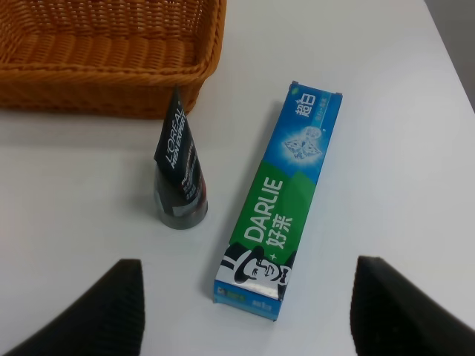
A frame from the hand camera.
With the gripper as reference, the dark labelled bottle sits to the left.
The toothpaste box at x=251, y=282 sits 23.1 centimeters from the gripper's fingertips.
